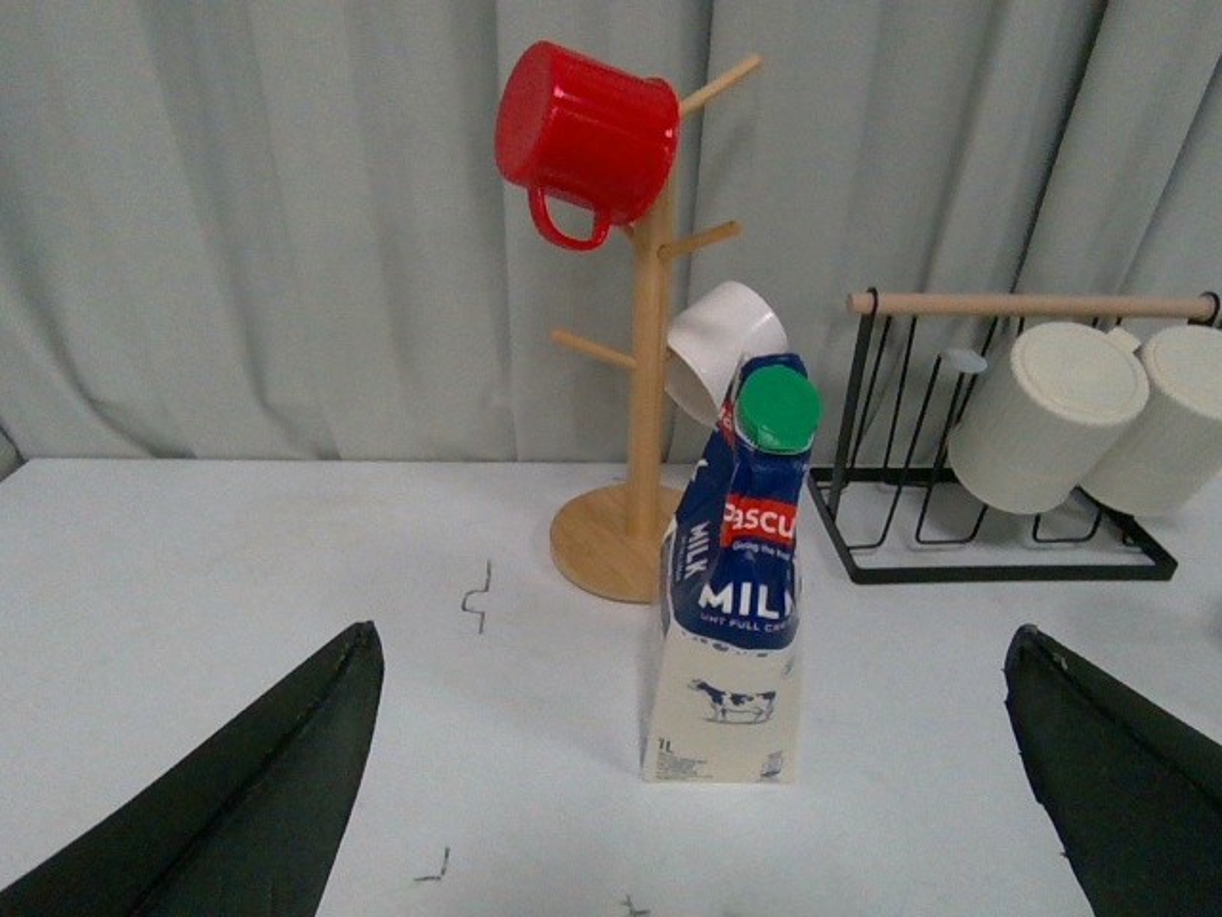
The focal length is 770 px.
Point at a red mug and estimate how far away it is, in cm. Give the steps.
Position in the image: (587, 132)
Edges: (550, 242), (608, 66)
Size in pixels = √((608 − 550)² + (242 − 66)²) = 185 px
True size ≈ 8.5 cm
Distance from the camera = focal length × true size ÷ size in pixels = 770 × 8.5 ÷ 185 = 35.4 cm
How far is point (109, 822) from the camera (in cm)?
6.5
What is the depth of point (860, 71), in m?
0.461
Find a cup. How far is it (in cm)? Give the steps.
Position in the image: (728, 325)
Edges: (671, 395), (764, 300)
Size in pixels = √((764 − 671)² + (395 − 300)²) = 133 px
True size ≈ 8.7 cm
Distance from the camera = focal length × true size ÷ size in pixels = 770 × 8.7 ÷ 133 = 50.4 cm
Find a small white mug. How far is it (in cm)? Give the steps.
Position in the image: (1169, 453)
Edges: (1135, 515), (1213, 331)
Size in pixels = √((1213 − 1135)² + (515 − 331)²) = 200 px
True size ≈ 12.0 cm
Distance from the camera = focal length × true size ÷ size in pixels = 770 × 12.0 ÷ 200 = 46.2 cm
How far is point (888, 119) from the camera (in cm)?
48.6
